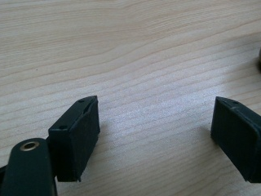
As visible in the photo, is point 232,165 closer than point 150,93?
Yes

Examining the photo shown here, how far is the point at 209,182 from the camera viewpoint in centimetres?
9.2

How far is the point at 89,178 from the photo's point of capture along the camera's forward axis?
0.096 metres

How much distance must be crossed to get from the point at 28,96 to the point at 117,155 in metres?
0.074

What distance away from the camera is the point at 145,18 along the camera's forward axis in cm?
15.8

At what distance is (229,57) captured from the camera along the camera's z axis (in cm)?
13.4

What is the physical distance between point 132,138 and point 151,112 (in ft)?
0.068

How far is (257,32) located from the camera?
14.7 cm

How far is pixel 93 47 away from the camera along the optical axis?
0.143 metres

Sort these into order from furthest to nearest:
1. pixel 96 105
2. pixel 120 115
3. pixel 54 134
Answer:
1. pixel 120 115
2. pixel 96 105
3. pixel 54 134

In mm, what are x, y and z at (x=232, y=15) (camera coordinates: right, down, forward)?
(94, -76, 158)

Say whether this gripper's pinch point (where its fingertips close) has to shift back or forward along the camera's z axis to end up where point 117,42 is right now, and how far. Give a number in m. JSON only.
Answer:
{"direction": "forward", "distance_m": 0.032}

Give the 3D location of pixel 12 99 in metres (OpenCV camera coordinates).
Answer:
(-0.079, 0.001, 0.122)

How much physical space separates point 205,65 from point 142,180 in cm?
9.2

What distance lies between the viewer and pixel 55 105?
11.8 cm

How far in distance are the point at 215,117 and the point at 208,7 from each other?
12.8cm

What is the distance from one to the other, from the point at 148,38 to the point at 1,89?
0.115m

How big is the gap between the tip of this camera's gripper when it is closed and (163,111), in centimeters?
0.7

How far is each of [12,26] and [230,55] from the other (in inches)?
7.27

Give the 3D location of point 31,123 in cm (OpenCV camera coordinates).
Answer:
(-6.2, 1.6, 11.3)

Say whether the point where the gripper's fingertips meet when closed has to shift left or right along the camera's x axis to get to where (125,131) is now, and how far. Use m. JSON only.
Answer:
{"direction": "left", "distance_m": 0.018}

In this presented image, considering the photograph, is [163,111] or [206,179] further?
[163,111]

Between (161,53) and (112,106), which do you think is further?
(161,53)

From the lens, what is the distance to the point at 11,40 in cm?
15.0

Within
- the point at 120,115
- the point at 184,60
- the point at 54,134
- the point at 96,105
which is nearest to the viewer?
the point at 54,134

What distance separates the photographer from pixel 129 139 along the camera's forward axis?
10.6 centimetres

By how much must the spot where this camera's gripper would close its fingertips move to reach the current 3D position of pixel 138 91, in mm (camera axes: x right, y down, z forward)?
(-10, -12, 9)
